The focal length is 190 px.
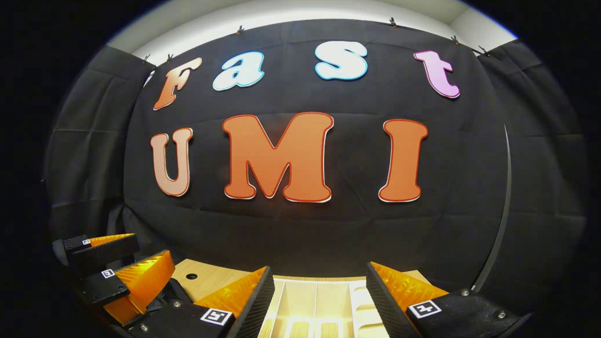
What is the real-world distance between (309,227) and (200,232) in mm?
470

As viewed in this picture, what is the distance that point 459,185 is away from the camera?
1.714 feet

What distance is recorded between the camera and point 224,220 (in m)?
0.65

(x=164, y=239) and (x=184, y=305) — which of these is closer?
(x=184, y=305)

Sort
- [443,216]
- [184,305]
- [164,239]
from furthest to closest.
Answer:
[164,239] > [443,216] > [184,305]

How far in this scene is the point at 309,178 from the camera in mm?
576

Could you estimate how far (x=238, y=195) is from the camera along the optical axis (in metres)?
0.62

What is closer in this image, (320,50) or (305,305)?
(305,305)

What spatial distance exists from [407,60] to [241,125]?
67.4cm

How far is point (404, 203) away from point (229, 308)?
629mm

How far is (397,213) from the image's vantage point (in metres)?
0.56

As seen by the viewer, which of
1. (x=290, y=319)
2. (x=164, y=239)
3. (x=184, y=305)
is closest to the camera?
(x=184, y=305)

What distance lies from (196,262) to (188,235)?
0.18m

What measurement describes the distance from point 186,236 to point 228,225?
0.861 ft

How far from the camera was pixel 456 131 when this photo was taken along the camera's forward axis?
0.51 metres

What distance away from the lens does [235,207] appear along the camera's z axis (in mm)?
629

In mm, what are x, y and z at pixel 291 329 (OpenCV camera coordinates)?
(-35, 495, 335)

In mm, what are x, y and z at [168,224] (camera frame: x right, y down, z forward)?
(-633, 270, 694)

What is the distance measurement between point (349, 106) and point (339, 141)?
133 millimetres

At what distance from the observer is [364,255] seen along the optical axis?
0.60 metres

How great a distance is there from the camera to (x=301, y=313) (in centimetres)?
38.1

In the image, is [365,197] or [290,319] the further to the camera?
[365,197]

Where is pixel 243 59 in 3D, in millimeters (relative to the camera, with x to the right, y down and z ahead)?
(-228, -497, 597)
